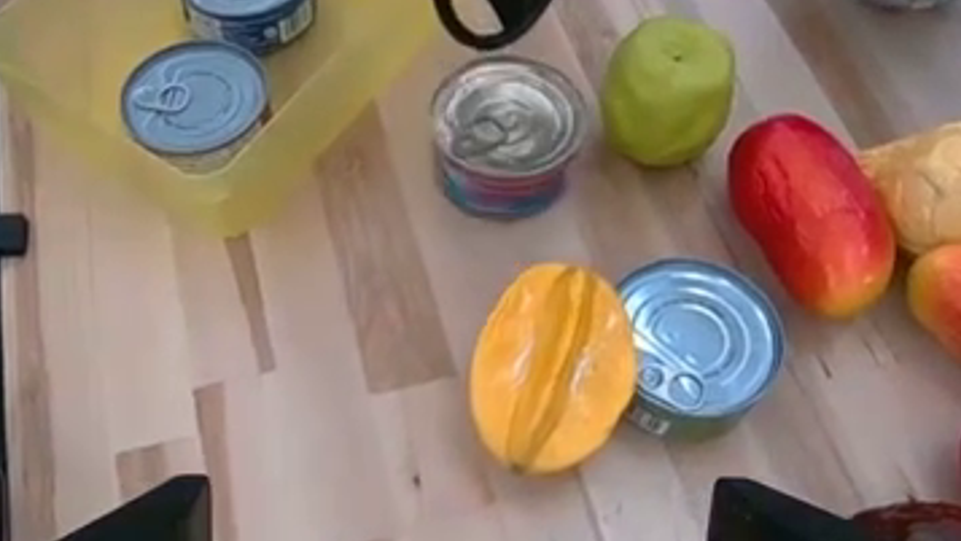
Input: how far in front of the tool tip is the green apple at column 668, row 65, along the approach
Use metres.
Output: 0.383
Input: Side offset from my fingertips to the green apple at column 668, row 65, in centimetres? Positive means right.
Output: +14.0
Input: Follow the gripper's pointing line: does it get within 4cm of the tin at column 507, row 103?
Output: No
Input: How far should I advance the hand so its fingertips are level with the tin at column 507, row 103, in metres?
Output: 0.387
